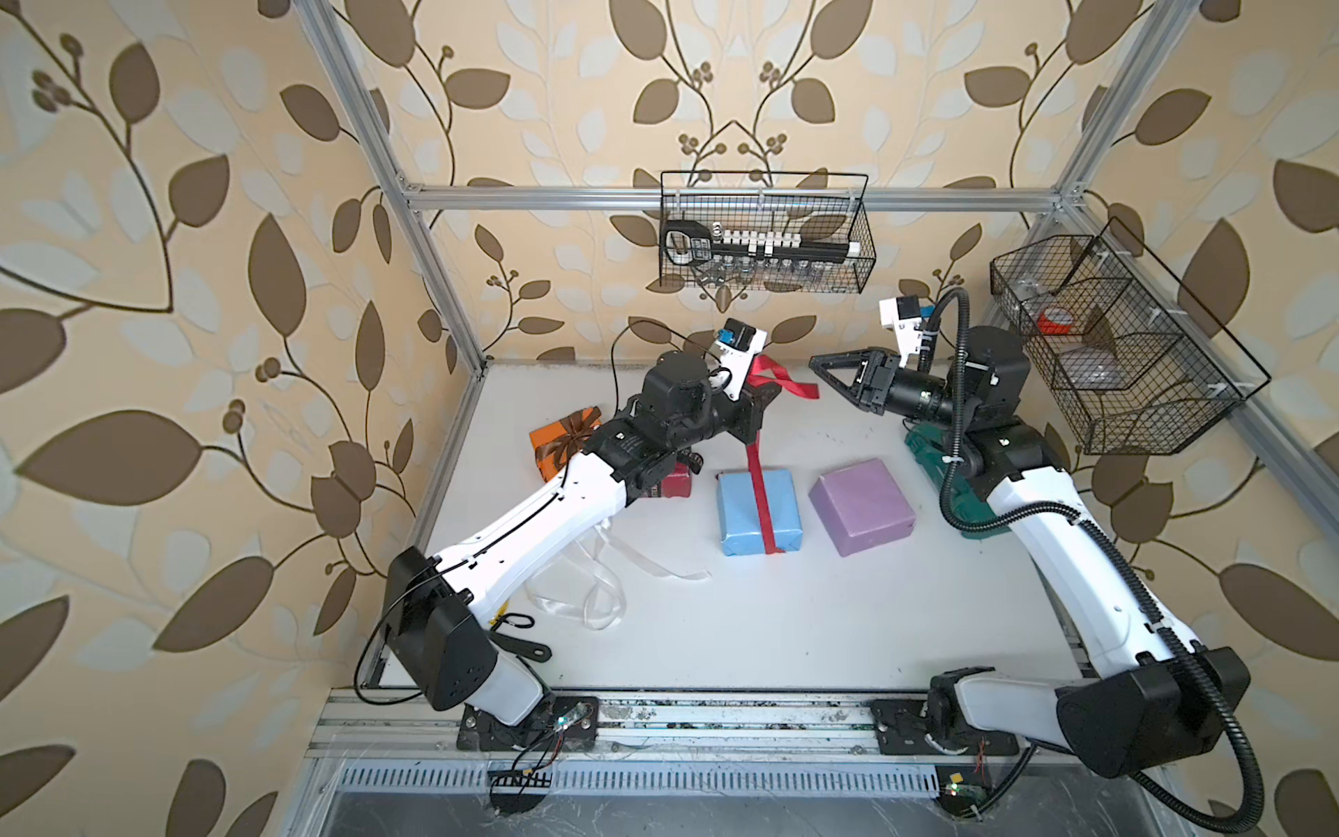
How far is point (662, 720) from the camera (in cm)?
76.5
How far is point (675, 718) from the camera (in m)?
0.766
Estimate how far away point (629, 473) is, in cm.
51.6
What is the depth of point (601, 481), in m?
0.511
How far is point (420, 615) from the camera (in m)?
0.461
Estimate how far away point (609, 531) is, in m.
0.951
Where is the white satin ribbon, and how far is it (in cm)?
(602, 601), 87.0 cm
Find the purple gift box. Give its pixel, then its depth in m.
(860, 506), 0.899 m
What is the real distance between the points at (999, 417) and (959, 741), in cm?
45.1
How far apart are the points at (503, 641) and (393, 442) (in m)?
0.414
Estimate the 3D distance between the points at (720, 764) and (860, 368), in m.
0.581
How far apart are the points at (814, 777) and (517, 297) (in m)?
1.023
